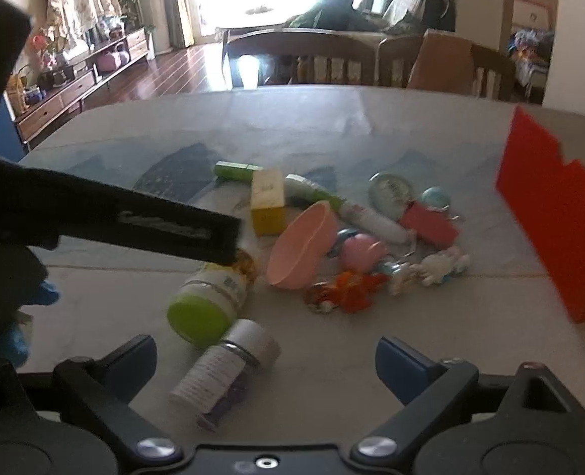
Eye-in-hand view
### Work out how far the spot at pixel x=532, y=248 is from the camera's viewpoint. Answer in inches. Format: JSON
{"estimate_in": 12.6}

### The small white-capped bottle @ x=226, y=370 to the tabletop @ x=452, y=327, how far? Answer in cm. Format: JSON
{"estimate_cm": 17.0}

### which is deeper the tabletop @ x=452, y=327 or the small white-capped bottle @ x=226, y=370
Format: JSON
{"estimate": "tabletop"}

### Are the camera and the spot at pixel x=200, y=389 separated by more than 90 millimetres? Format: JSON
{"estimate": true}

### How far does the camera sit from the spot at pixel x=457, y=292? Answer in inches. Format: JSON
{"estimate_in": 11.3}

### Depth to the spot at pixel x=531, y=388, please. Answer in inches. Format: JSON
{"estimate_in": 2.9}

